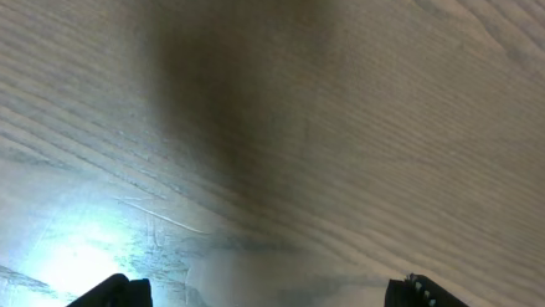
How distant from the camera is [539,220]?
1.039 feet

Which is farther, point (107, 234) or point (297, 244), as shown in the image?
point (297, 244)

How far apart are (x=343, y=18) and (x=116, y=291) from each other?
0.23 metres

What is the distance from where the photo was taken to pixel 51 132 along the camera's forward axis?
219mm

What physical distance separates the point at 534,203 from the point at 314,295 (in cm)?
19.1

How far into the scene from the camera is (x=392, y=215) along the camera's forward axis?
28.0 centimetres

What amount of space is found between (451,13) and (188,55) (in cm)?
18.6

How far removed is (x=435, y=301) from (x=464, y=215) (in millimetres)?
245

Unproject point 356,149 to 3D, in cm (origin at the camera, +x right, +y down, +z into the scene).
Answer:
(5.6, -0.2, 27.0)

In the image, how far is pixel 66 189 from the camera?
22.3cm

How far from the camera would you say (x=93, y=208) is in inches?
8.96

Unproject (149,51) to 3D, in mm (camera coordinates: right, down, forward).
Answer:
(-70, -58, 231)

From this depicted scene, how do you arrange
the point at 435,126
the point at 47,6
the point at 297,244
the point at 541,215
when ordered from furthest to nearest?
the point at 541,215
the point at 435,126
the point at 297,244
the point at 47,6

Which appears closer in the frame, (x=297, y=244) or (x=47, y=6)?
(x=47, y=6)

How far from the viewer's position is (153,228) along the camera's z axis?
9.33 inches

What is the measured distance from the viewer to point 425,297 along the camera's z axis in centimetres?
8.3

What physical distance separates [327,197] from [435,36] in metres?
0.14

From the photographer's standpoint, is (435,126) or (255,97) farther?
(435,126)

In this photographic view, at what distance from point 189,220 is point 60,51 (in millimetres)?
119

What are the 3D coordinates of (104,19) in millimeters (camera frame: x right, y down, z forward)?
(-93, -75, 223)

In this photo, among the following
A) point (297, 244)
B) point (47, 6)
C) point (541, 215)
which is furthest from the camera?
point (541, 215)

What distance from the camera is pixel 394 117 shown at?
0.28 metres

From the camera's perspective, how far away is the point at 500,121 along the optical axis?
0.30 metres
